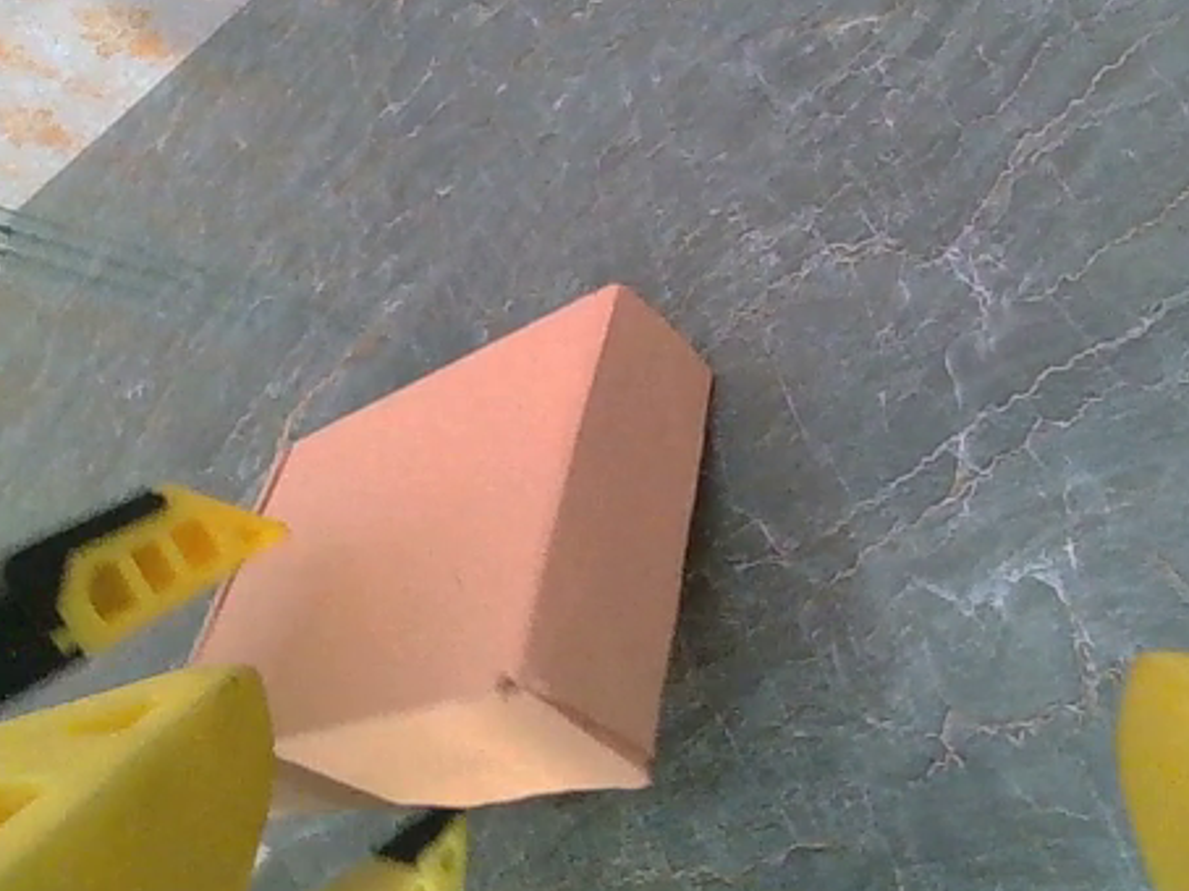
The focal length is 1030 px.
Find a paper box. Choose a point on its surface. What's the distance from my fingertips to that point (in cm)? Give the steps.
Where the fingertips would meet: pixel (690, 704), depth ≈ 9.3 cm
Paper box: pixel (457, 630), depth ≈ 21.3 cm
Forward = object depth − fingertip depth = 21.3 − 9.3 = 12.0 cm
Right of the fingertips ≈ -4.8 cm
Down from the fingertips ≈ 3.0 cm
Distance = √(forward² + right² + down²) = √(12.0² + (-4.8)² + 3.0²) = 13.3 cm
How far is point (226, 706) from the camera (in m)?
0.086
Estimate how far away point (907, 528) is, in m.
0.224
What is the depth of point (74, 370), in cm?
59.8
